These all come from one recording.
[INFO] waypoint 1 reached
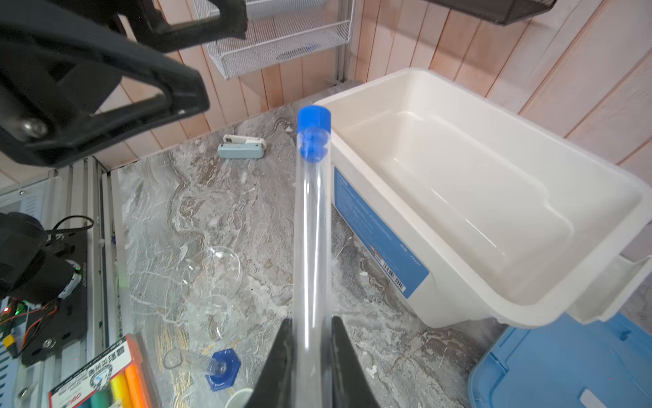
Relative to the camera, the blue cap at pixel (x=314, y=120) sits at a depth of 0.094 metres.
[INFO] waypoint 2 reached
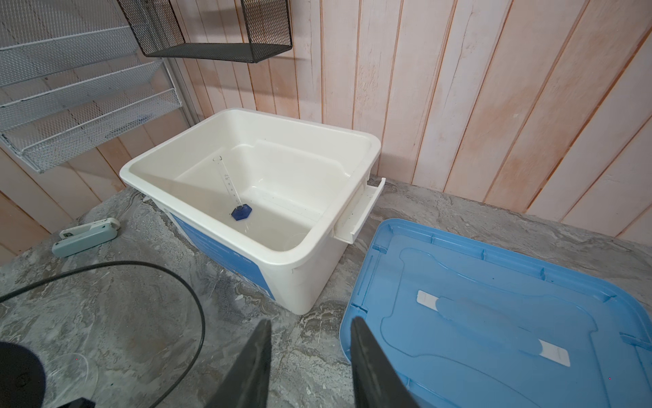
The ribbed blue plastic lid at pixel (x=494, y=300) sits 0.317 metres from the camera.
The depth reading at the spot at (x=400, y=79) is 0.413 metres.
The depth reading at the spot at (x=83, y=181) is 0.593 metres.
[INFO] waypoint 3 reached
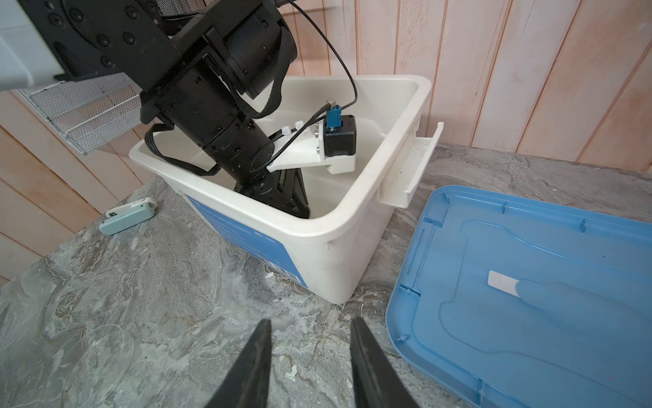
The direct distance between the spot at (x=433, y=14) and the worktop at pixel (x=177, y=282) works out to 0.550 metres.
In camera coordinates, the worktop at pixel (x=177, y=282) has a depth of 0.357 metres.
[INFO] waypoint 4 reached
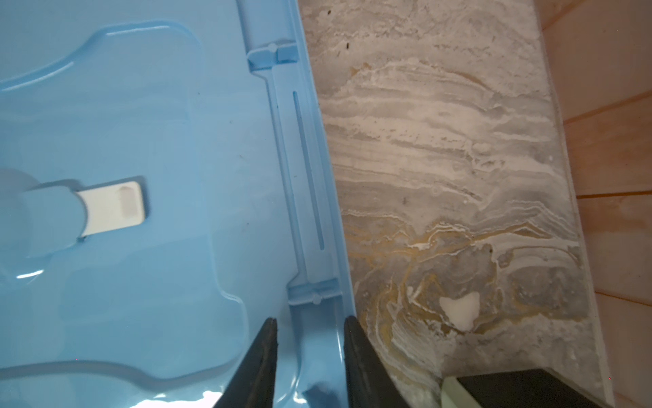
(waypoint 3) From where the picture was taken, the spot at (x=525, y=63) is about 0.316 metres away.
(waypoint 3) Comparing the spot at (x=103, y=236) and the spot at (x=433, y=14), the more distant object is the spot at (x=103, y=236).
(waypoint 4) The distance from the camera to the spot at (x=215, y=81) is 0.109 metres.
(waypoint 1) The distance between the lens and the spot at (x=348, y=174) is 0.307 metres.
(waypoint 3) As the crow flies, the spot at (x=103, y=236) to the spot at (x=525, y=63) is 0.794 metres.
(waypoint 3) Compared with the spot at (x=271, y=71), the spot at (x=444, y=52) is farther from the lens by 0.156 metres.
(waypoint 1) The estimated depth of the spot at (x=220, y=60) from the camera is 0.451 metres.
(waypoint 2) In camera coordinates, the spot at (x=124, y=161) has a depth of 0.658 metres.
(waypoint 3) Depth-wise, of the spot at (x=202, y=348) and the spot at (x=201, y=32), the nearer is the spot at (x=201, y=32).
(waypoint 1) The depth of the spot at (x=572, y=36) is 0.331 metres.
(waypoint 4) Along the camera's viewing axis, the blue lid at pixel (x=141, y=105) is 0.107 metres out.
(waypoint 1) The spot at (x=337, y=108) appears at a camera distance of 0.351 metres.
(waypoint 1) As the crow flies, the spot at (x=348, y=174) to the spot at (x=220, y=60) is 0.351 metres.
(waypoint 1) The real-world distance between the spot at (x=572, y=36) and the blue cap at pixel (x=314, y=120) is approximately 0.485 metres.
